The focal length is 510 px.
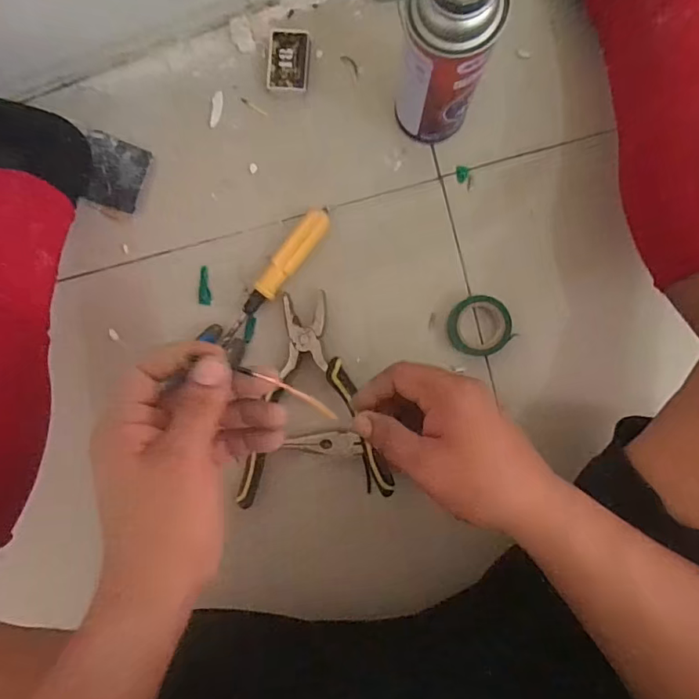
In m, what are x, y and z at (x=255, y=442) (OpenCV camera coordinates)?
(-0.059, 0.059, 0.319)

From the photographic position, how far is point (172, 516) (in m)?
0.252

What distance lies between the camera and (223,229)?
499 millimetres

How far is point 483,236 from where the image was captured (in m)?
0.486

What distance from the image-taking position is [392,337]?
1.604 ft

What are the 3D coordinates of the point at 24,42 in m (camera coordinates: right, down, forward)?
(-0.281, -0.266, 0.439)

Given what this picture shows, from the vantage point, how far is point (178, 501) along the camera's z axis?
0.252m

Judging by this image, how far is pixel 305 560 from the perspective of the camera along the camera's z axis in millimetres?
469

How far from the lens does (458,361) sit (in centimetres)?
48.6

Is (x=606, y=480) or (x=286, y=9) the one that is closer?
(x=606, y=480)

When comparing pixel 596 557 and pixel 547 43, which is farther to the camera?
pixel 547 43

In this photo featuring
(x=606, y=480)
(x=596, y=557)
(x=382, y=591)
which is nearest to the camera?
(x=596, y=557)

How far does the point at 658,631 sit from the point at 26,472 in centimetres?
43.0

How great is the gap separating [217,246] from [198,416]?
0.901 ft

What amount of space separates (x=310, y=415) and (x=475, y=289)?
19.9 cm

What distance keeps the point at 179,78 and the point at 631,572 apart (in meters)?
0.544

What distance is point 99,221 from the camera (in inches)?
19.36

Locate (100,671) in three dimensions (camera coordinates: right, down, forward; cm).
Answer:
(-11.7, 15.2, 23.9)

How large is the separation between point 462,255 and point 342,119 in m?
0.173

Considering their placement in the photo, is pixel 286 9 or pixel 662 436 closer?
pixel 662 436

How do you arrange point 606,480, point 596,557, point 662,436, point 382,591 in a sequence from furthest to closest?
point 382,591 > point 606,480 > point 662,436 > point 596,557

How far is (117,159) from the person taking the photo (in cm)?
48.8

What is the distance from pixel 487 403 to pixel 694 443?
0.140 metres
